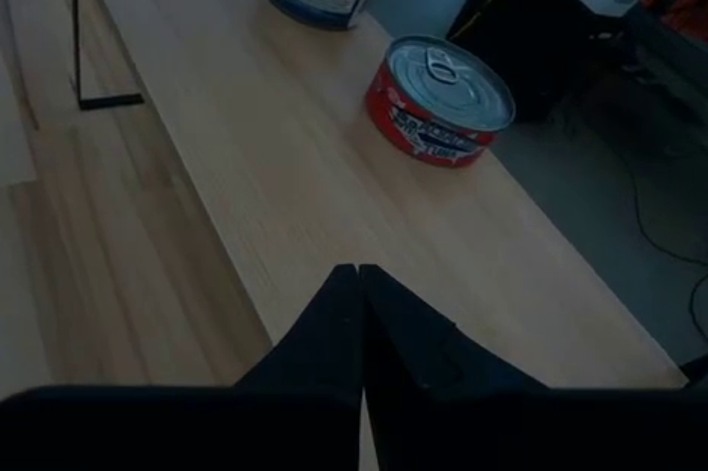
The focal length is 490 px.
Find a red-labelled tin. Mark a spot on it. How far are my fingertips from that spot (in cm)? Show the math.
Where the fingertips would meet: pixel (356, 286), depth ≈ 10.9 cm
Red-labelled tin: pixel (441, 107), depth ≈ 27.9 cm
Ahead = object depth - fingertip depth = 27.9 - 10.9 = 17.0 cm
Right of the fingertips ≈ 6.5 cm
Down from the fingertips ≈ -7.2 cm
Distance = sqrt(ahead^2 + right^2 + down^2) = sqrt(17.0^2 + 6.5^2 + (-7.2)^2) = 19.6 cm
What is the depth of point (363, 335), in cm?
7.7
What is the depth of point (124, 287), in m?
0.34
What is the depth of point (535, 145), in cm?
222.6
